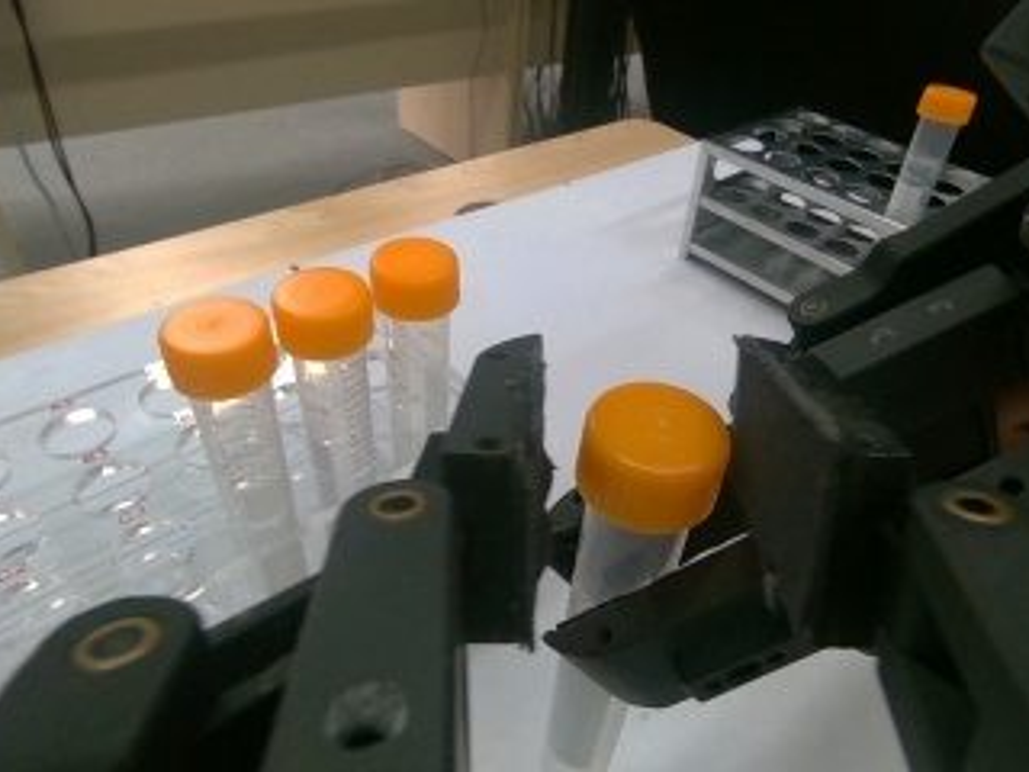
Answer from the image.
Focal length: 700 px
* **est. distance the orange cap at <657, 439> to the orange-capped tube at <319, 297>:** 3 in
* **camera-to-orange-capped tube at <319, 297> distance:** 6 in
